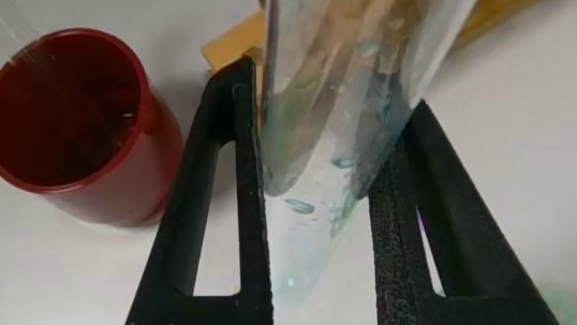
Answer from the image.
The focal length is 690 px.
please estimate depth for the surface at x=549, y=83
~378 millimetres
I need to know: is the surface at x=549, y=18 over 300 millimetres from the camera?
yep
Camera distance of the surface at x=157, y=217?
~382 millimetres
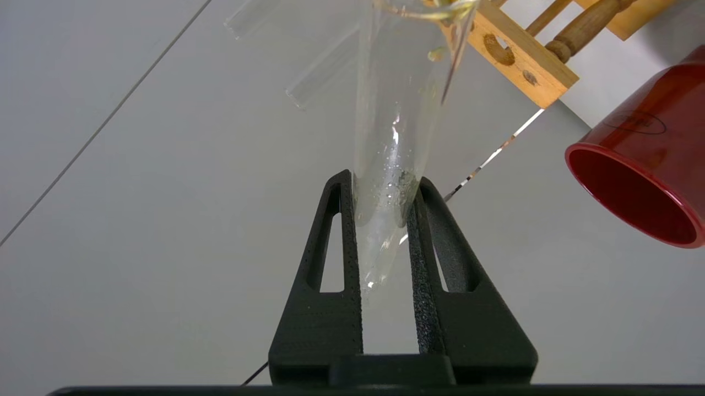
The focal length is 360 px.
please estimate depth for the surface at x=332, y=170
~430 millimetres
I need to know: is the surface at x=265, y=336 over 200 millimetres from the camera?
yep
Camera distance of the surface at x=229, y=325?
~464 millimetres
